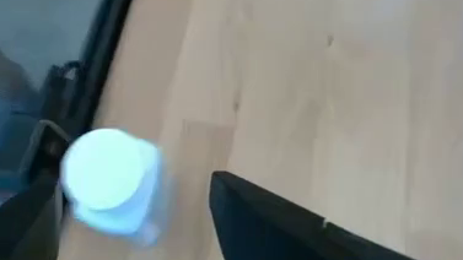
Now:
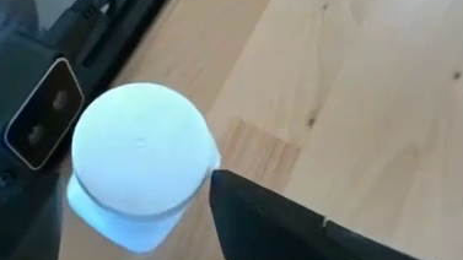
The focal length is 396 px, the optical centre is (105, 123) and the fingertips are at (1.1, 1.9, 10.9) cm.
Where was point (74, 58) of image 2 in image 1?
[57, 117]
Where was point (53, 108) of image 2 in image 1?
[50, 154]
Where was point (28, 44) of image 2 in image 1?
[22, 119]
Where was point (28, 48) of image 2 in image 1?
[22, 122]
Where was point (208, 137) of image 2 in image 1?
[150, 148]
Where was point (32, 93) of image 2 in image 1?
[34, 150]
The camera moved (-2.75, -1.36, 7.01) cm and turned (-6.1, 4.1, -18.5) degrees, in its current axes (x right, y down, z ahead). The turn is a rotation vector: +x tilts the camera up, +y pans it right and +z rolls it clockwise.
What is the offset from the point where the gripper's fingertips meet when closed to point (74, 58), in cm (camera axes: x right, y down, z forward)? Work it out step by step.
In image 1: (57, 117)
Lens distortion: small
With the camera's turn undone = (57, 117) rotated by (6.1, -4.1, 18.5) degrees = (39, 55)
Parallax in x = 39 - 74 = -35 px
Pixels from centre = 39 - 105 = -66 px
Depth = (focal length * move right - pixels from centre * move ahead) / parallax = (396 * (-2.75) - (-66) * 7.01) / (-35) = (-1089 - (-462.66)) / (-35) = -626.34 / (-35) = 17.9 cm
Right of the camera = (x - centre x) * depth / focal length = (74 - 105) * 17.9 / 396 = -1.4 cm
Down from the camera = (y - centre y) * depth / focal length = (58 - 123) * 17.9 / 396 = -2.9 cm
From the fingertips = (right, down, depth) - fingertips = (-1.4, -2.9, 17.9) - (1.1, 1.9, 10.9) = (-2.5, -4.8, 7.0) cm
Is that point where the fingertips would close? no
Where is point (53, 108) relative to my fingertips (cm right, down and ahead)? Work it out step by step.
In image 1: (50, 154)
Lens distortion: small
With the camera's turn undone = (50, 154) rotated by (6.1, -4.1, 18.5) degrees = (21, 89)
Parallax in x = 21 - 53 = -32 px
Pixels from centre = 21 - 105 = -84 px
Depth = (focal length * move right - pixels from centre * move ahead) / parallax = (396 * (-2.75) - (-84) * 7.01) / (-32) = (-1089 - (-588.84)) / (-32) = -500.16 / (-32) = 15.6 cm
Right of the camera = (x - centre x) * depth / focal length = (53 - 105) * 15.6 / 396 = -2.0 cm
Down from the camera = (y - centre y) * depth / focal length = (108 - 123) * 15.6 / 396 = -0.6 cm
From the fingertips = (right, down, depth) - fingertips = (-2.0, -0.6, 15.6) - (1.1, 1.9, 10.9) = (-3.1, -2.5, 4.7) cm
Is that point where the fingertips would close? no
